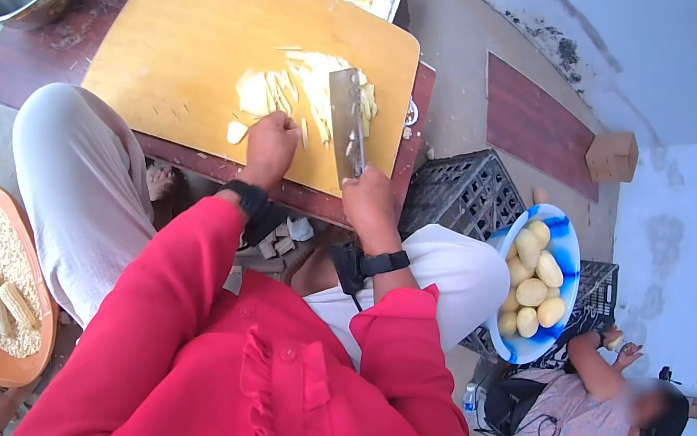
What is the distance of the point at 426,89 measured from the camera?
653 mm

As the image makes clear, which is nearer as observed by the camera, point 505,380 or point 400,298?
point 400,298

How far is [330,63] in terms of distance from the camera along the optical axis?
53.8cm

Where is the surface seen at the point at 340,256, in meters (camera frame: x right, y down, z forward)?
(-0.010, 0.051, 0.436)

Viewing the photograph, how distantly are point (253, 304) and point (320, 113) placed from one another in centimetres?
33.9

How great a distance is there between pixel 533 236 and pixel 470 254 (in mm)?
332

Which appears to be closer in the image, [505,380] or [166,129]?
[166,129]

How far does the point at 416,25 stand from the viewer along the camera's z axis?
958 millimetres

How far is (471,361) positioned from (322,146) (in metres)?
0.987

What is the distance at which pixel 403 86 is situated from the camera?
0.613 metres

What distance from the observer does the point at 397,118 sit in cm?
60.7

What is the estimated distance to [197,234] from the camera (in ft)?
1.021

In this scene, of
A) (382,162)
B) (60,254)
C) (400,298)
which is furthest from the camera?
(382,162)

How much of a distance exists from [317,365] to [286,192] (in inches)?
13.28

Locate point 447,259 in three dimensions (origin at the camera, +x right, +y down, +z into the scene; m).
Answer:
(0.145, 0.060, 0.454)

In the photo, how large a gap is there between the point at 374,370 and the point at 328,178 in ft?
1.054

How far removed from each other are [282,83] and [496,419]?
1.083 m

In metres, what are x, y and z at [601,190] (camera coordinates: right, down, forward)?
(1.446, -0.165, 1.410)

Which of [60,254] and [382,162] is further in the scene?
[382,162]

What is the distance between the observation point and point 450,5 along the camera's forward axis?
1.008 metres

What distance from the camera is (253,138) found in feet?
1.441

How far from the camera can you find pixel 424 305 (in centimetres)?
39.0

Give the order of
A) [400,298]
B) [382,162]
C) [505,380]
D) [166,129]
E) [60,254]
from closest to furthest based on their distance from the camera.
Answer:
[60,254] → [400,298] → [166,129] → [382,162] → [505,380]
